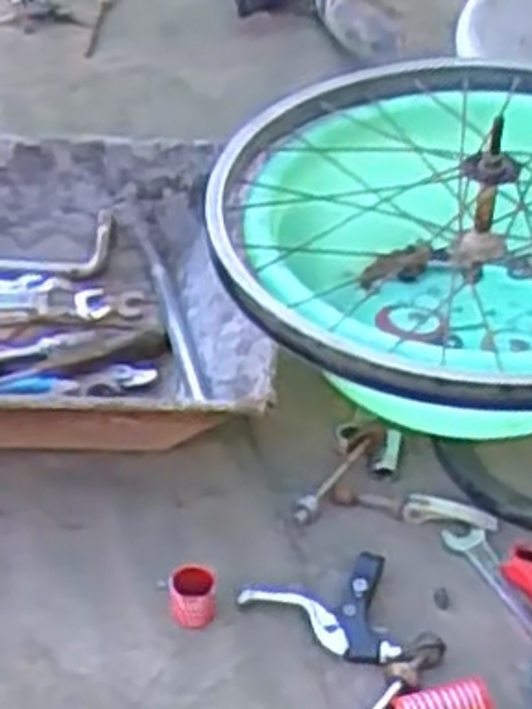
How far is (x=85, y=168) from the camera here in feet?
3.480

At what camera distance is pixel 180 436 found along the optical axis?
939 millimetres

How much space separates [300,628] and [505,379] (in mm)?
222

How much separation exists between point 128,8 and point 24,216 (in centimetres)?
34.8

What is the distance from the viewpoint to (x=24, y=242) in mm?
1095

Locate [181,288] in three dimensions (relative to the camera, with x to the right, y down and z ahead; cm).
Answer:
(-7.1, -5.4, 104.9)

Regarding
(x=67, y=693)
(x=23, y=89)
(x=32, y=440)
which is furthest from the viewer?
(x=23, y=89)

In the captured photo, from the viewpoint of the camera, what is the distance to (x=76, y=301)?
1.047m

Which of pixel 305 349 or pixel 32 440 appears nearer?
pixel 305 349

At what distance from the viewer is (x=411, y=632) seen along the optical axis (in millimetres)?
854

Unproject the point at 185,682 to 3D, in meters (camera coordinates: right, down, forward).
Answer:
(-0.054, 0.223, 0.821)

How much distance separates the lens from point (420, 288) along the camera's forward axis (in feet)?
3.420

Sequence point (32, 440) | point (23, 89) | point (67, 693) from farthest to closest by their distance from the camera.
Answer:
point (23, 89)
point (32, 440)
point (67, 693)

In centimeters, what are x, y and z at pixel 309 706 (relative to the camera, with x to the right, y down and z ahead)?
(3.0, 23.5, 81.0)

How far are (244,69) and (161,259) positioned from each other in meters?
0.296

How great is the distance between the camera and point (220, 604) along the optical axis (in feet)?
2.809

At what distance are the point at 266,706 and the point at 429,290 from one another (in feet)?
1.286

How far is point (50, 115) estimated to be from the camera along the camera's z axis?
4.132 feet

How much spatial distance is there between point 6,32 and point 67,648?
744 millimetres

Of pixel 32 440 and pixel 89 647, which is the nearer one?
pixel 89 647

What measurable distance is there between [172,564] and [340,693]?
16.2cm

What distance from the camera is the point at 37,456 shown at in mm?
960
